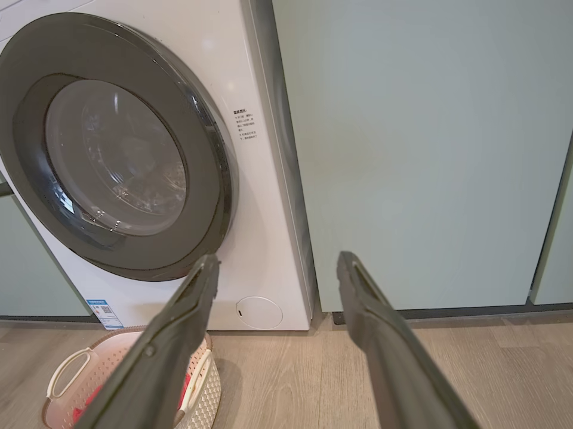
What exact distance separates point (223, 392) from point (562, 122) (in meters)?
0.77

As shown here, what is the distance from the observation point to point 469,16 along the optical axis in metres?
0.38

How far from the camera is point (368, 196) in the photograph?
0.51m

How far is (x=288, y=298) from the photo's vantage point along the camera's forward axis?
64.9 centimetres

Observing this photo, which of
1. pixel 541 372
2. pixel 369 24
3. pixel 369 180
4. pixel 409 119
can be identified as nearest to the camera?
pixel 369 24

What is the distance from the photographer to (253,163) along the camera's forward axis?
0.50 metres

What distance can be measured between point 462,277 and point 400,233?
165mm

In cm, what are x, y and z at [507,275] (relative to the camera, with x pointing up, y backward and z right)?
(-11.7, -56.7, 42.3)

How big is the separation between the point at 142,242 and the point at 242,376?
36.6 centimetres

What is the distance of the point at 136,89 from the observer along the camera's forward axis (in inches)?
17.43

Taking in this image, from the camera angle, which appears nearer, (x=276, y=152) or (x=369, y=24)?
(x=369, y=24)

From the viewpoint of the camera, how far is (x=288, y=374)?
24.79 inches

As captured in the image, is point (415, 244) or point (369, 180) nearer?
point (369, 180)

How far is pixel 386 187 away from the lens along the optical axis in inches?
19.74

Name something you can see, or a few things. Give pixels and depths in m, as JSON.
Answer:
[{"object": "door", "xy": [114, 161], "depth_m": 0.559}, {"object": "basket", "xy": [105, 342], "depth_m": 0.609}]

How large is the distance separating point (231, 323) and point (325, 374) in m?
0.25

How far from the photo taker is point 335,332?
71.1 cm

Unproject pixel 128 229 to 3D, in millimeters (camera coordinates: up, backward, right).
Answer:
(-33, -630, -349)
